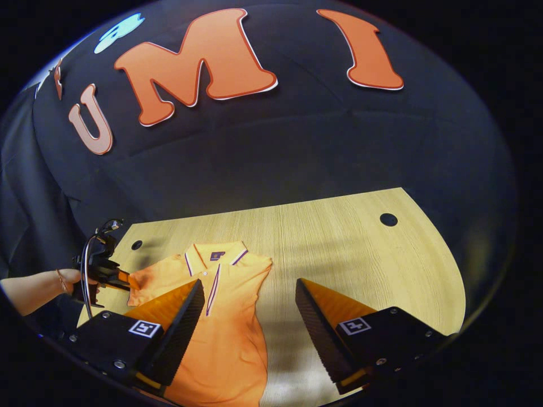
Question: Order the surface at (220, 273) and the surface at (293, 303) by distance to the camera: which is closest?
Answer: surface at (293, 303)

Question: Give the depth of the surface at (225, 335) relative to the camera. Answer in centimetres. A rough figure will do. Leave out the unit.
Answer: 25

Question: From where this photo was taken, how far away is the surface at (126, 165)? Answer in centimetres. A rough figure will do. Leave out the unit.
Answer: 43

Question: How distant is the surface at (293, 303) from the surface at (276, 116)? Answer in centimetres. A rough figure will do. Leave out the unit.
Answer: 44

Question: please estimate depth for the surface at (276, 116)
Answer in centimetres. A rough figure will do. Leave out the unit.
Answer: 35

